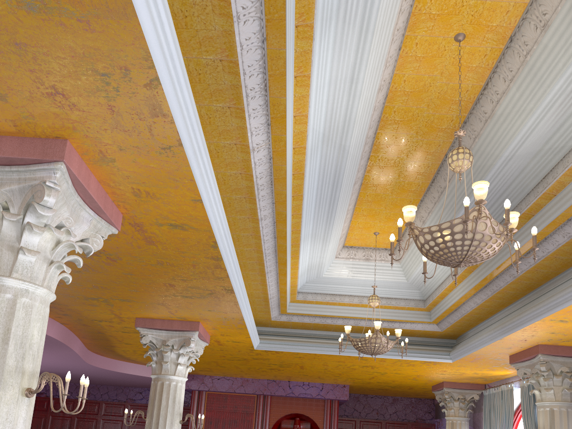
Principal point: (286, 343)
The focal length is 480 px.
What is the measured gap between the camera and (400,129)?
5.35 metres

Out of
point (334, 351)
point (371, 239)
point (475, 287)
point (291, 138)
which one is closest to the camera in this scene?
point (291, 138)

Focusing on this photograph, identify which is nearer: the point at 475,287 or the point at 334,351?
the point at 475,287

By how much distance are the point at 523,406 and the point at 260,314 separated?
230 inches

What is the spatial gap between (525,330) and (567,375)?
1470mm

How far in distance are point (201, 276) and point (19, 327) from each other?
2.56m

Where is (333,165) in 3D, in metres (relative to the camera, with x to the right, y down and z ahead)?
(0.52, -1.96, 5.27)

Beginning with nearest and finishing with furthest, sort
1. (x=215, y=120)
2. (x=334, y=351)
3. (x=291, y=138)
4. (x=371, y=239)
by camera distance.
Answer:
(x=215, y=120), (x=291, y=138), (x=371, y=239), (x=334, y=351)

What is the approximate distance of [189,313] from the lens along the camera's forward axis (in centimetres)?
726

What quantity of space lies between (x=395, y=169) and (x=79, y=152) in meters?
4.14

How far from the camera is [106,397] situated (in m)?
16.6

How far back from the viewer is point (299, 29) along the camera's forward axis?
10.3ft

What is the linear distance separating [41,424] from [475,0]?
55.4ft

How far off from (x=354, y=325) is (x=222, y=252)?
17.0 feet

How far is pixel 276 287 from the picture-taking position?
775 centimetres

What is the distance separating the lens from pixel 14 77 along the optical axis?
101 inches

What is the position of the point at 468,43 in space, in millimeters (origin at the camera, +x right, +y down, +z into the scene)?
(1598, -2613, 4177)

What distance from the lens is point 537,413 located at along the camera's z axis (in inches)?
371

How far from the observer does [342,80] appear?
13.2 feet

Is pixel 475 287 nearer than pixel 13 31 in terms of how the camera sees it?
No

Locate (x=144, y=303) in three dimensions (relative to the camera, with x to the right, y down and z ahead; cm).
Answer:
(-202, -57, 684)

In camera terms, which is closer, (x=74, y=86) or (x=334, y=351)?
(x=74, y=86)

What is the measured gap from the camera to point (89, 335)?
9506mm
